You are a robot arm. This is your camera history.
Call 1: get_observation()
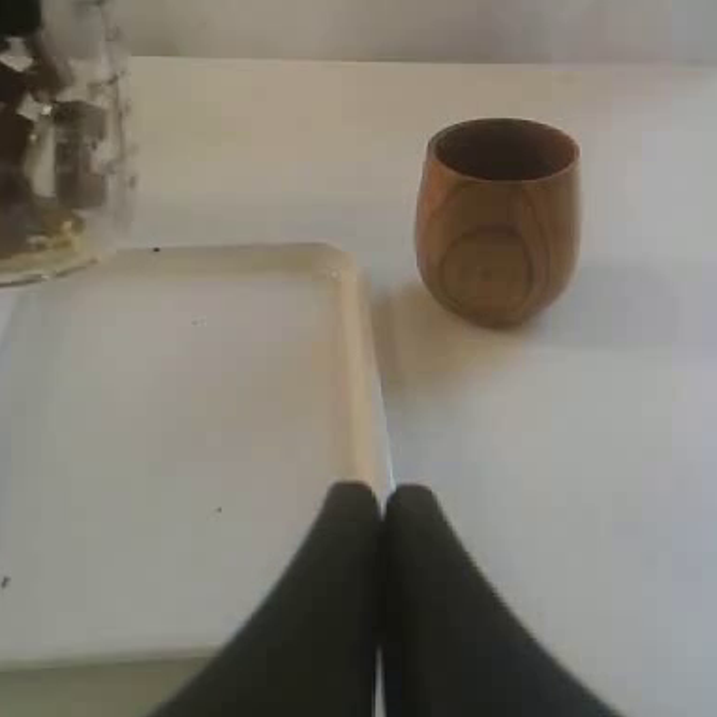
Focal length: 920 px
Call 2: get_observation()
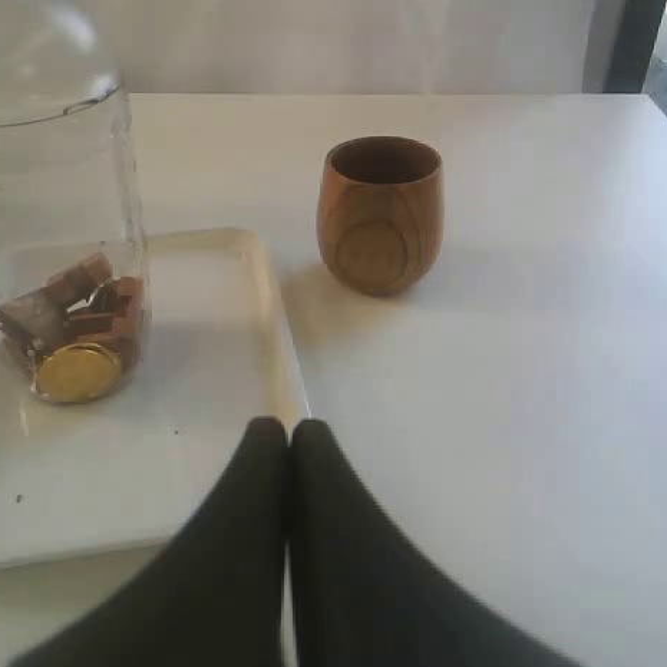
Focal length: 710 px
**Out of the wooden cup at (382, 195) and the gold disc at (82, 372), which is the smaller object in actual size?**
gold disc

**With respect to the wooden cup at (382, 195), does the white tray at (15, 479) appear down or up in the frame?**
down

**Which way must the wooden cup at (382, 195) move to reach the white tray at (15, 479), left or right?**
left

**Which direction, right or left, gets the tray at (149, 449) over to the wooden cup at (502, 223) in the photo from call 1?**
right

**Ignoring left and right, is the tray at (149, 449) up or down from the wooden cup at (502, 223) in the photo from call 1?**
down

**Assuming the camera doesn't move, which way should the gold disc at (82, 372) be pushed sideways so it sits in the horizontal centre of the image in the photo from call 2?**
right

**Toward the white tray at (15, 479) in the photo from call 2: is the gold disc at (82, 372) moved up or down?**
down

